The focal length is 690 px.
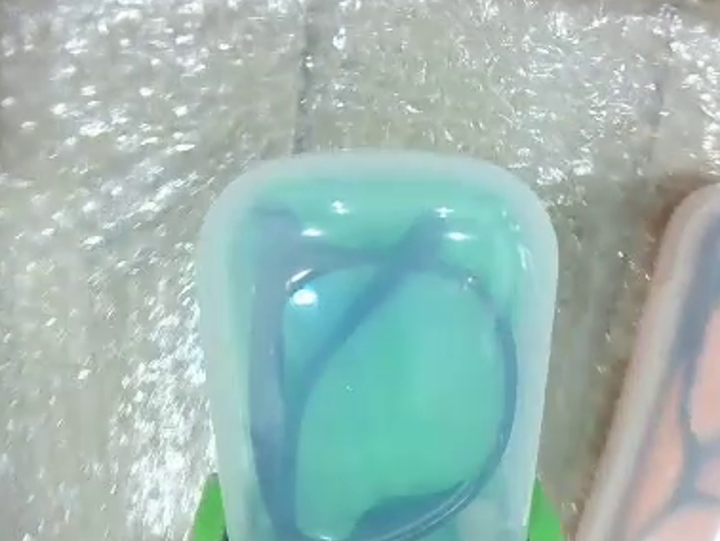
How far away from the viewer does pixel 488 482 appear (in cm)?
11.2

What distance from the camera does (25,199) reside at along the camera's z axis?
0.575ft

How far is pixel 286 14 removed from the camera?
0.161 m

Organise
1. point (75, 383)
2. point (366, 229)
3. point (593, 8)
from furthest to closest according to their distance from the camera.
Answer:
point (75, 383), point (593, 8), point (366, 229)

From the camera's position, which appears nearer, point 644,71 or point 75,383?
point 644,71

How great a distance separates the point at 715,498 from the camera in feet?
0.546

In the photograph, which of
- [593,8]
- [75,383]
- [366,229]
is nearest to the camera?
[366,229]

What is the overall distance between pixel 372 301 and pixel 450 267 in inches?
0.53

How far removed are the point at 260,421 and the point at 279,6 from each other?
0.333 ft

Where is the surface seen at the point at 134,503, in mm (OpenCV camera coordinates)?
(-72, 72, 201)

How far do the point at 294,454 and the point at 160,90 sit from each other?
0.337 feet

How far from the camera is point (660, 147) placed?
16.6 centimetres

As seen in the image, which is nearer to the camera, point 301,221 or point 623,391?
point 301,221

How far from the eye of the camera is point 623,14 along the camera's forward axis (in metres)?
0.154

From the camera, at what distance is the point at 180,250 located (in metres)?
0.179

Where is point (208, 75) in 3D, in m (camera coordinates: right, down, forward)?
(-0.038, -0.049, 0.166)

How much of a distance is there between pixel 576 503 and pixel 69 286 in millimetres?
162

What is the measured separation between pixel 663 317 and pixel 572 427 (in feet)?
0.156

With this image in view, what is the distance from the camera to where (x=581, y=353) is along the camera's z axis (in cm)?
18.2

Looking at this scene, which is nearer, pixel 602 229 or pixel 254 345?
pixel 254 345

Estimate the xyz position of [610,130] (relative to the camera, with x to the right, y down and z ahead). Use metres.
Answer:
(0.063, -0.037, 0.166)

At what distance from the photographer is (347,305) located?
0.109 metres
